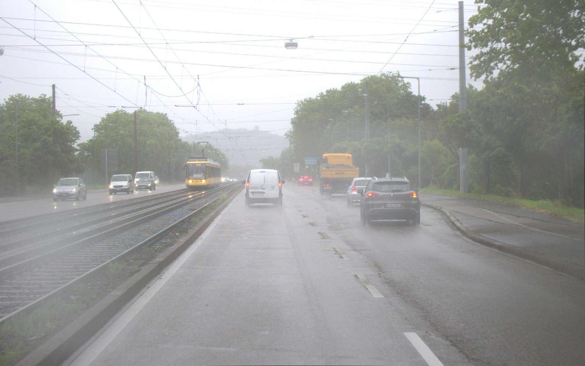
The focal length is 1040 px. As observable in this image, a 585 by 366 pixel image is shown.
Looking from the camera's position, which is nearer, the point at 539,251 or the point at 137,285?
the point at 137,285

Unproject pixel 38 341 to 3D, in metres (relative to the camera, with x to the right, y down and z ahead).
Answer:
(-2.43, 1.54, 10.04)

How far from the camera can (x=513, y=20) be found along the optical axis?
2487 centimetres

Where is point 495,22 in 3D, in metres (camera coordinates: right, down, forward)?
(5.32, -4.05, 27.13)

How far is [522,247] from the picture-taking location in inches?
870

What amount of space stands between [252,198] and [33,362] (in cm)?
3891

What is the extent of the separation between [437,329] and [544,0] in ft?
42.5

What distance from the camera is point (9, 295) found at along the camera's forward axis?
15527 millimetres

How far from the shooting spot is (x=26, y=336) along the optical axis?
34.2ft

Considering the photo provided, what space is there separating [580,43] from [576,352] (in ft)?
55.8

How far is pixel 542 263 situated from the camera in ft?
61.3

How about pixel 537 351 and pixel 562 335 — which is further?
pixel 562 335

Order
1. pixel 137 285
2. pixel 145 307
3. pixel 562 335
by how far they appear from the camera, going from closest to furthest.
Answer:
pixel 562 335
pixel 145 307
pixel 137 285

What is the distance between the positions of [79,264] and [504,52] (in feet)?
37.3

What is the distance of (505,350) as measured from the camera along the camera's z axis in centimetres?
962

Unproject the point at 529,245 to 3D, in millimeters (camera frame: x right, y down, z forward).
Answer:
(5196, 1418, 22673)

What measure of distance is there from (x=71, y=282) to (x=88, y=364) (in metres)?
8.90

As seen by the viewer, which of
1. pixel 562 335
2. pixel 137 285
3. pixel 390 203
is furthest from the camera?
pixel 390 203

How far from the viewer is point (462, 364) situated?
894 centimetres

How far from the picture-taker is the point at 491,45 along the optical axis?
25390 millimetres

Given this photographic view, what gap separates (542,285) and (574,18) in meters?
10.2

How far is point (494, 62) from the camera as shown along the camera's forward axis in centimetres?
2541

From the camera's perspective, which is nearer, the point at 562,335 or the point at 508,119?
the point at 562,335
